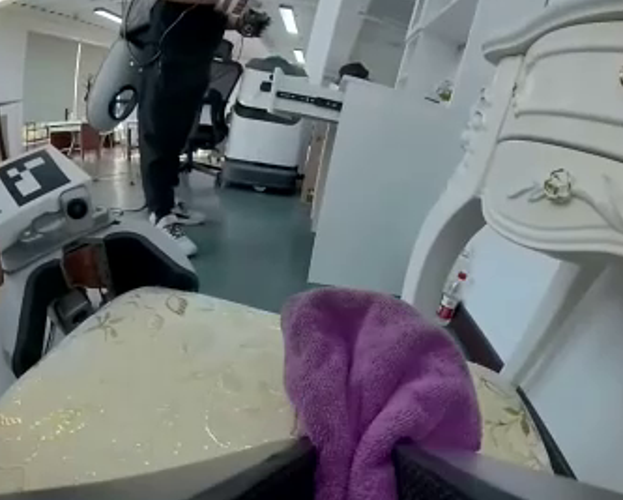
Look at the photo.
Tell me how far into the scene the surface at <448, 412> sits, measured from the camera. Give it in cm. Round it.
9 cm
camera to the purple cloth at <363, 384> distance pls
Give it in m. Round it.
0.10 m
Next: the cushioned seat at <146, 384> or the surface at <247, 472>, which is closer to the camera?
the surface at <247, 472>
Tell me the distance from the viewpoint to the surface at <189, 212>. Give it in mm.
1657 mm
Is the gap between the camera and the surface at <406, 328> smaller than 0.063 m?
no
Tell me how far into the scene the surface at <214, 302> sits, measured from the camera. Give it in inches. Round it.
8 in
